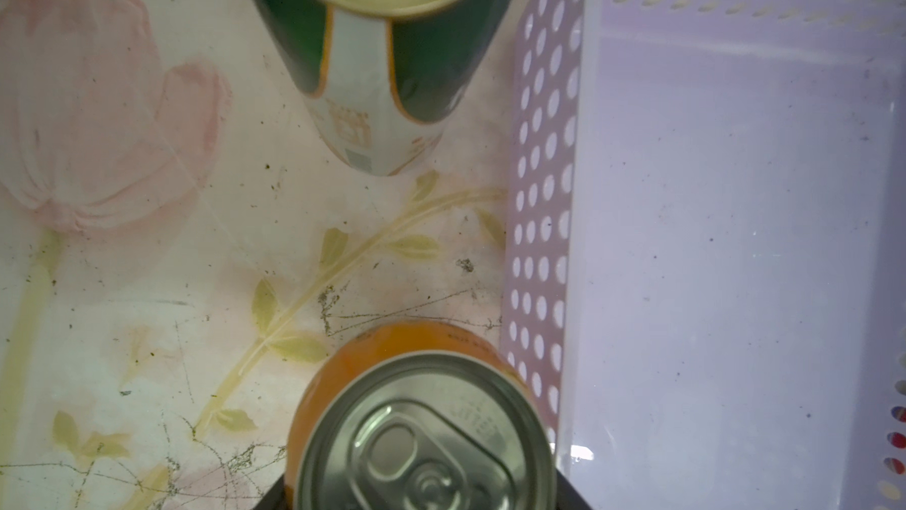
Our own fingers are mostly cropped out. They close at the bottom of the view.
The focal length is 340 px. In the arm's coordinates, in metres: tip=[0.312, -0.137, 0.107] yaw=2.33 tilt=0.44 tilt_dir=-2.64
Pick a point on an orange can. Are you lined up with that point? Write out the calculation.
Orange can: pixel (422, 470)
Spot straight below the gripper: (418, 488)
Gap right in the image ≈ -0.003 m
Gap up in the image ≈ 0.018 m
Image right, in the arm's axes = (cos(yaw), sin(yaw)) = (cos(2.33), sin(2.33)) = (-0.688, 0.725)
Image up, in the arm's axes = (-sin(yaw), cos(yaw)) = (-0.725, -0.688)
Move = gap right · image right + gap up · image up = -0.003 · (-0.688, 0.725) + 0.018 · (-0.725, -0.688) = (-0.011, -0.015) m
Target = tip + move = (0.312, -0.137) + (-0.011, -0.015) = (0.301, -0.152) m
Distance to move = √((-0.011)² + (-0.015)²) = 0.019 m
Lined up (within 0.02 m)? 0.019 < 0.02, so yes
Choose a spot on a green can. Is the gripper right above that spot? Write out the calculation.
Green can: pixel (382, 59)
Spot straight below the gripper: (418, 488)
Gap right in the image ≈ -0.010 m
Gap up in the image ≈ 0.098 m
Image right, in the arm's axes = (cos(yaw), sin(yaw)) = (cos(2.33), sin(2.33)) = (-0.688, 0.725)
Image up, in the arm's axes = (-sin(yaw), cos(yaw)) = (-0.725, -0.688)
Move = gap right · image right + gap up · image up = -0.010 · (-0.688, 0.725) + 0.098 · (-0.725, -0.688) = (-0.064, -0.075) m
Target = tip + move = (0.312, -0.137) + (-0.064, -0.075) = (0.248, -0.212) m
Distance to move = √((-0.064)² + (-0.075)²) = 0.099 m
Lined up (within 0.02 m)? 0.099 ≥ 0.02, so no
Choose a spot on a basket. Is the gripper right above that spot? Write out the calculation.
Basket: pixel (705, 304)
Spot straight below the gripper: (418, 488)
Gap right in the image ≈ 0.181 m
Gap up in the image ≈ 0.039 m
Image right, in the arm's axes = (cos(yaw), sin(yaw)) = (cos(2.33), sin(2.33)) = (-0.688, 0.725)
Image up, in the arm's axes = (-sin(yaw), cos(yaw)) = (-0.725, -0.688)
Move = gap right · image right + gap up · image up = 0.181 · (-0.688, 0.725) + 0.039 · (-0.725, -0.688) = (-0.153, 0.104) m
Target = tip + move = (0.312, -0.137) + (-0.153, 0.104) = (0.159, -0.033) m
Distance to move = √((-0.153)² + 0.104²) = 0.185 m
Lined up (within 0.02 m)? 0.185 ≥ 0.02, so no
